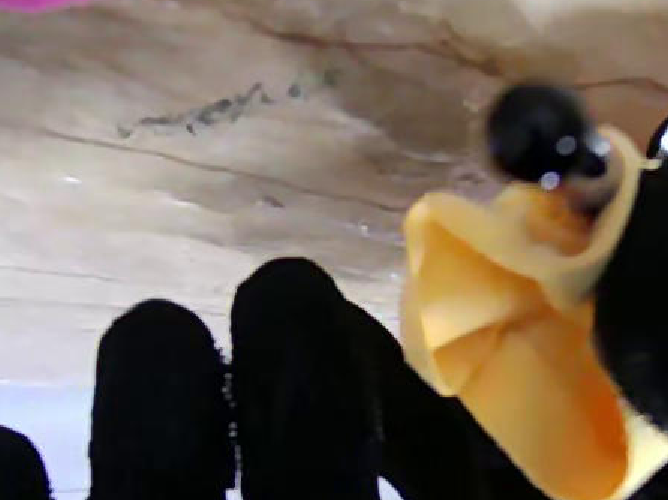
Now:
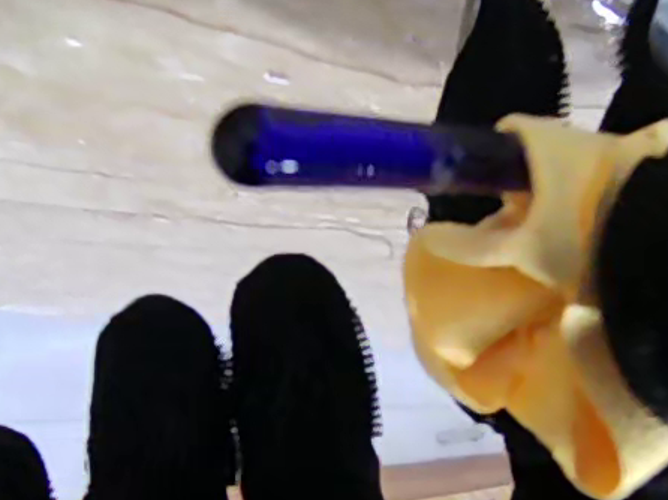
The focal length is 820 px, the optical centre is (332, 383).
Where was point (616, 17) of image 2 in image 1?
hidden
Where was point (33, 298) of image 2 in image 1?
[31, 374]
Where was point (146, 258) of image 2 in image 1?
hidden
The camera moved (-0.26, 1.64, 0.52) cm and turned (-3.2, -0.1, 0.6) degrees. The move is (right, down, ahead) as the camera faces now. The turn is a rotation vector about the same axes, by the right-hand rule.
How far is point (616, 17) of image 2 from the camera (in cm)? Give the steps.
Same point in image 1: hidden, so can't triangulate
Depth by eye ≈ 16.2 cm
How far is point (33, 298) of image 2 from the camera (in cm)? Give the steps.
Same point in image 1: (31, 374)
Lens distortion: small
Without the rotation = (31, 374) rotated by (3.2, 0.1, -0.6) degrees = (32, 331)
Parallax in y = 331 - 298 = 33 px
Pixels from centre = 331 - 383 = -52 px
Depth = (focal length · move down - pixels from centre · move ahead) / parallax = (820 · 1.64 - (-52) · 0.52) / 33 = (1344.8 - (-27.04)) / 33 = 1371.84 / 33 = 41.6 cm
